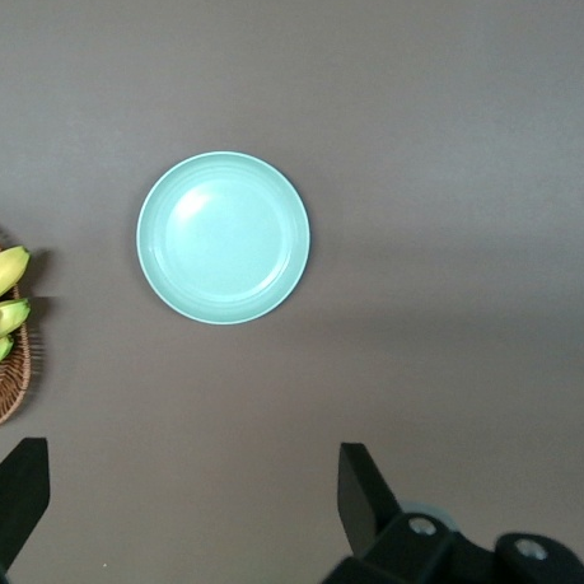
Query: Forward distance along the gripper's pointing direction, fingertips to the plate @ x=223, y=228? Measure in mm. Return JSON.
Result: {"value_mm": 430}
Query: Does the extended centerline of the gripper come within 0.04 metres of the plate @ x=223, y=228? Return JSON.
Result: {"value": false}
